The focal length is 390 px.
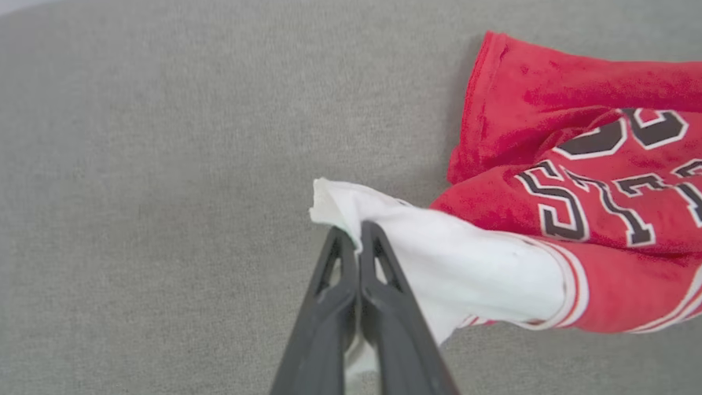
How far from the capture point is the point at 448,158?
0.292 m

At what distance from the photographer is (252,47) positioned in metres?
0.320

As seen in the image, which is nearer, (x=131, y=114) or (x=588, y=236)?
(x=588, y=236)

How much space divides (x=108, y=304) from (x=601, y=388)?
0.349 m

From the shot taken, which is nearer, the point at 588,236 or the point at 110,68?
the point at 588,236

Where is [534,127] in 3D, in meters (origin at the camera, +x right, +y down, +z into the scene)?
(0.135, -0.052, 0.278)

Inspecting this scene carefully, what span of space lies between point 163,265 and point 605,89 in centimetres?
35.2

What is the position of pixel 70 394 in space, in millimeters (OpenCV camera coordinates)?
(-187, 132, 261)

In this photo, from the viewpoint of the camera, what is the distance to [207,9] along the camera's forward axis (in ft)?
1.087

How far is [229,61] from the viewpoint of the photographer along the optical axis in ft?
1.038

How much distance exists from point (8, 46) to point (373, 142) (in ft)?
1.092

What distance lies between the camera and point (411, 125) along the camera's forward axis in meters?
0.299

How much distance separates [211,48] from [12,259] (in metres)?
0.217

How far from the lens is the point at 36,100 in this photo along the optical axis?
1.015 ft

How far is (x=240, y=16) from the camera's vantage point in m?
0.329

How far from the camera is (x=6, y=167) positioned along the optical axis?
0.296m

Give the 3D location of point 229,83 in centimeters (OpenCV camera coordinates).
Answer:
(-9.9, -9.3, 31.1)

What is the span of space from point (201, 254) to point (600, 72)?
0.332 metres

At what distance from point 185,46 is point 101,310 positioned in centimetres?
21.4

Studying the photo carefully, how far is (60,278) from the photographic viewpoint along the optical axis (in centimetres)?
27.5

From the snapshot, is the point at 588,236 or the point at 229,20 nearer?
the point at 588,236
